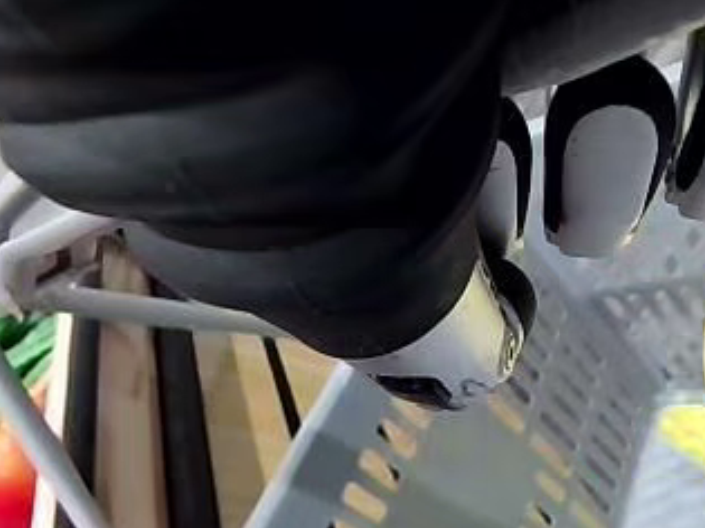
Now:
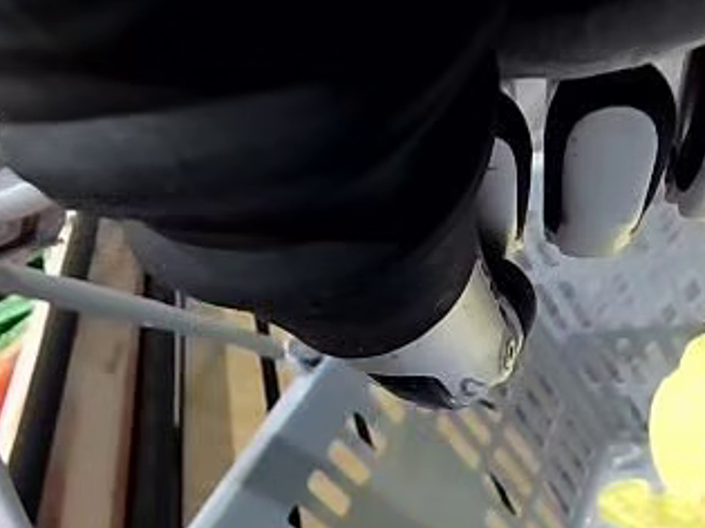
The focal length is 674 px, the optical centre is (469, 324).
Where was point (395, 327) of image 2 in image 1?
on the gripper
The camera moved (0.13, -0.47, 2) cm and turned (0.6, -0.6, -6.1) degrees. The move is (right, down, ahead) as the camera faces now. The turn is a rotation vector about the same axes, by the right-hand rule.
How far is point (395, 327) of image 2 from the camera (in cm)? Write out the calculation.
Match in image 1: it moves with the camera, so can't triangulate
Depth by eye ≈ 8.7 cm
